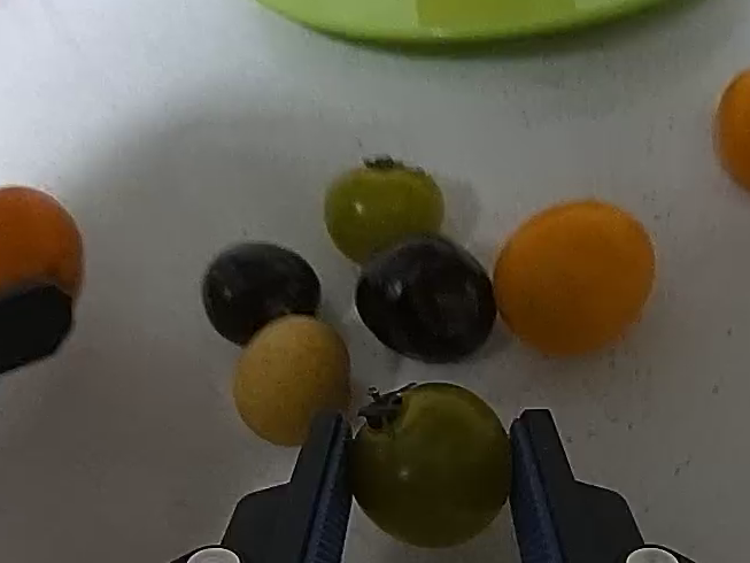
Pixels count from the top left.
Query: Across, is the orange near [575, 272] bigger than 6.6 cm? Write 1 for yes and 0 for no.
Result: 0
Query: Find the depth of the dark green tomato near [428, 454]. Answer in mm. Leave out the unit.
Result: 110
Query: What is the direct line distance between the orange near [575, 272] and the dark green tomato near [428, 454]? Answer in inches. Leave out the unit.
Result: 2
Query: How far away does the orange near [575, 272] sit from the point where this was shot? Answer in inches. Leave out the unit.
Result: 6
